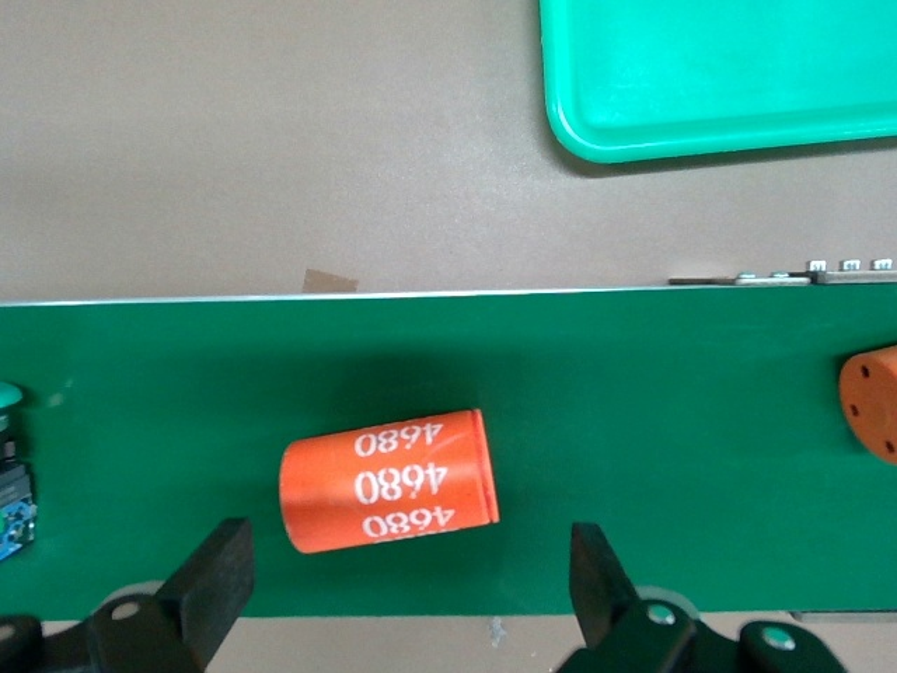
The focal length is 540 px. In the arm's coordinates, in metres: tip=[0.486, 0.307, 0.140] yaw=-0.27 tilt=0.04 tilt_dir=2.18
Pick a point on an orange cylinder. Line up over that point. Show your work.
Orange cylinder: pixel (388, 483)
Where the gripper would land: (424, 495)
Offset right in the image ≈ -0.014 m
Offset up in the image ≈ 0.005 m
Image right, in the arm's axes = (cos(yaw), sin(yaw)) = (cos(-0.27), sin(-0.27)) = (0.964, -0.267)
Image up, in the arm's axes = (-sin(yaw), cos(yaw)) = (0.267, 0.964)
Move = offset right · image right + offset up · image up = -0.014 · (0.964, -0.267) + 0.005 · (0.267, 0.964) = (-0.012, 0.009) m
Target = tip + move = (0.486, 0.307) + (-0.012, 0.009) = (0.474, 0.316) m
Length of the move = √((-0.012)² + 0.009²) = 0.015 m
Lined up before the move (within 0.02 m)? 0.015 < 0.02, so yes
